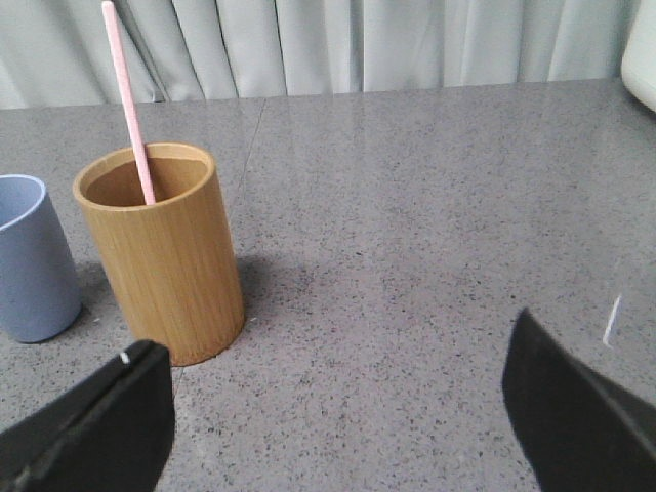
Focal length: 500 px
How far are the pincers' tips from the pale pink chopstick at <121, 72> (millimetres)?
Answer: roughly 279mm
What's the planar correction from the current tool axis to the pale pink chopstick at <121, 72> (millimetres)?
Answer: left: 134mm and up: 54mm
